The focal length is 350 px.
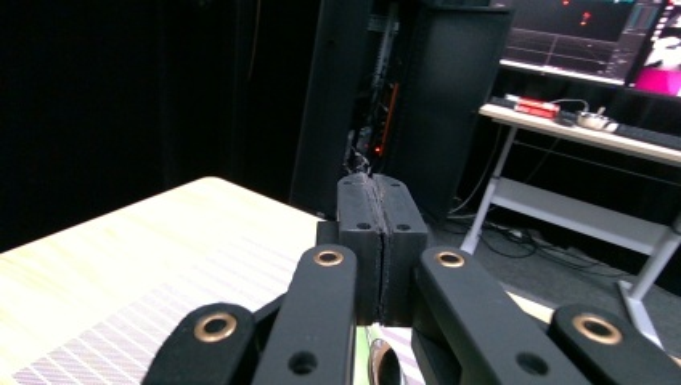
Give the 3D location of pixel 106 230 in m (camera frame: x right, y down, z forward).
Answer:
(-0.331, 0.054, 0.494)

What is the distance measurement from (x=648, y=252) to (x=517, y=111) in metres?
0.90

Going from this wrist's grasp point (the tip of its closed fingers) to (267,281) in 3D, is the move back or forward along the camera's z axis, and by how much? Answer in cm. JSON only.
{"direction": "forward", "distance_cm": 33.6}

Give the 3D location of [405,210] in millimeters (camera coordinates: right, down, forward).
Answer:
(17, 5, 89)

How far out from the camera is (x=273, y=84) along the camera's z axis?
4.754ft

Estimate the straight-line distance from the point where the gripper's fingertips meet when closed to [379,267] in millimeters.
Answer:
31

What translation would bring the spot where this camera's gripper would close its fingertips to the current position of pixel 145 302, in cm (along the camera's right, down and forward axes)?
(-22.6, 11.7, 27.7)

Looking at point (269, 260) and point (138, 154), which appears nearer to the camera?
point (269, 260)

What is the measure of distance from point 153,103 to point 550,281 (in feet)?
6.05

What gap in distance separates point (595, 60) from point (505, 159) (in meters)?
0.52

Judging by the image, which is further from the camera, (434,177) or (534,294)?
(434,177)

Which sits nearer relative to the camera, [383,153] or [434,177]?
[434,177]

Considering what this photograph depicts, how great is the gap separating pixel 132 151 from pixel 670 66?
6.478 ft

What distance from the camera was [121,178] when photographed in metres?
1.17

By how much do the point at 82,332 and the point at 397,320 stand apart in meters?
0.39

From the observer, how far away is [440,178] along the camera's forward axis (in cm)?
172.5

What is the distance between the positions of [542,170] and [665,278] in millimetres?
771

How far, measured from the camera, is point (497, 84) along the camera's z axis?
1730 mm

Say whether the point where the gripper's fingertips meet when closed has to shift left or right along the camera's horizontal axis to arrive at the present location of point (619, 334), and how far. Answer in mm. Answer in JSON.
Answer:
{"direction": "right", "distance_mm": 35}

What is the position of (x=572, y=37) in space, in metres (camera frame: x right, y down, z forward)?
(0.957, -0.636, 1.420)

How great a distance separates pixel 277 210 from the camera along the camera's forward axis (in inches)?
24.10

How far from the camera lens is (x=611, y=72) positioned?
139.9cm

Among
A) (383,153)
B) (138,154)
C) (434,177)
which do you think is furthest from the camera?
(383,153)

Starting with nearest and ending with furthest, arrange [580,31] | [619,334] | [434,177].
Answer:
[619,334] < [580,31] < [434,177]

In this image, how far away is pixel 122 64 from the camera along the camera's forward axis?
1.05 meters

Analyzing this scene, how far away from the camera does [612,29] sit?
1.36 m

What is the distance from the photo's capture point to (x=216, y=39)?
132.5 cm
